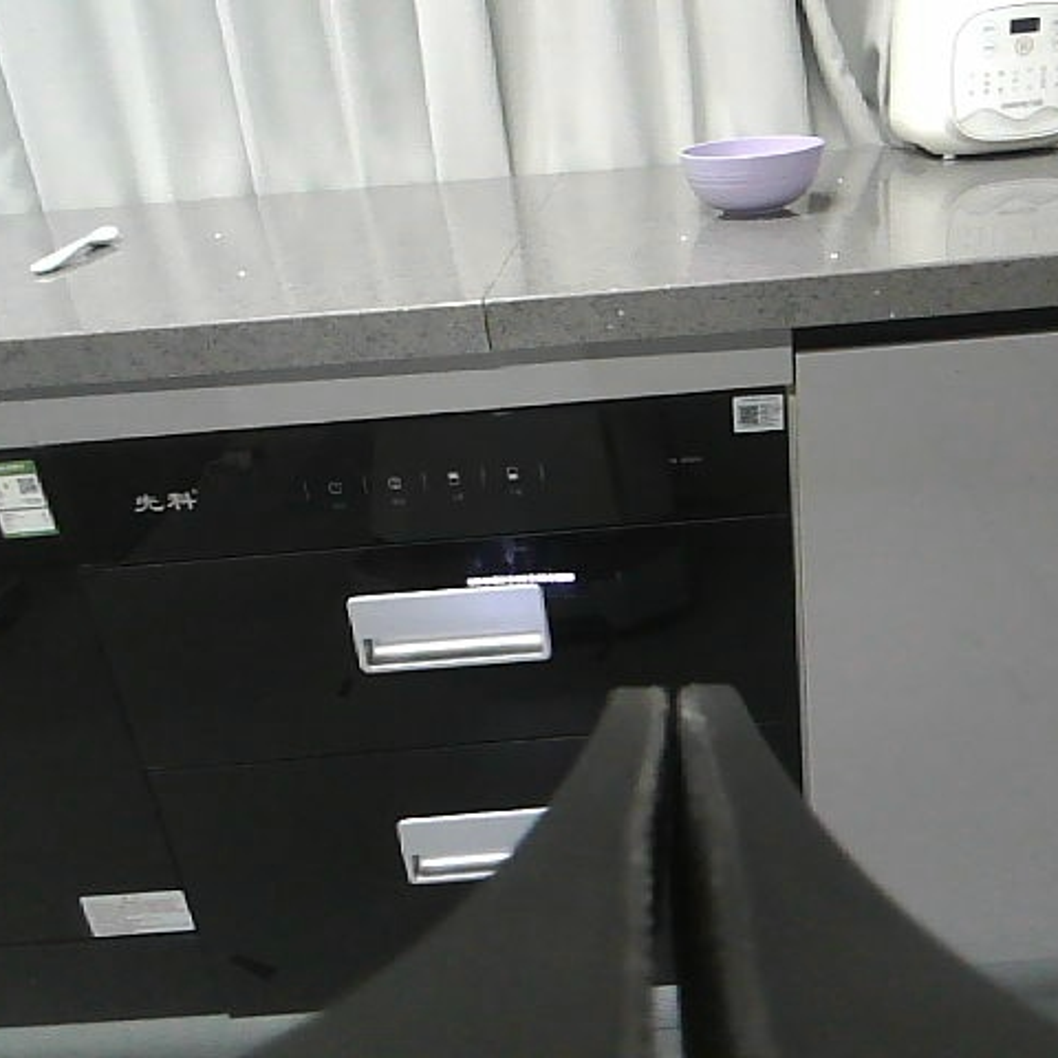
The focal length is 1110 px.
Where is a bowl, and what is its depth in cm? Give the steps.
Pixel: (748, 175)
Edges: (689, 178), (817, 173)
Apparent size = sqrt((817 - 689)^2 + (178 - 173)^2) = 128 px
Actual size ≈ 11.5 cm
Depth = focal length * actual size / apparent size = 1110 * 11.5 / 128 = 99.7 cm
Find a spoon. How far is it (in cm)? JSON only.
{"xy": [95, 236], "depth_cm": 114.1}
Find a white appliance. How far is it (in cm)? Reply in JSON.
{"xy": [988, 78], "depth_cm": 115.6}
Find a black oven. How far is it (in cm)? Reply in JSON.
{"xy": [296, 671], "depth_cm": 96.5}
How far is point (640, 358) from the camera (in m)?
0.84
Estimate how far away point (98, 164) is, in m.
1.41
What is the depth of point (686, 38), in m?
1.35
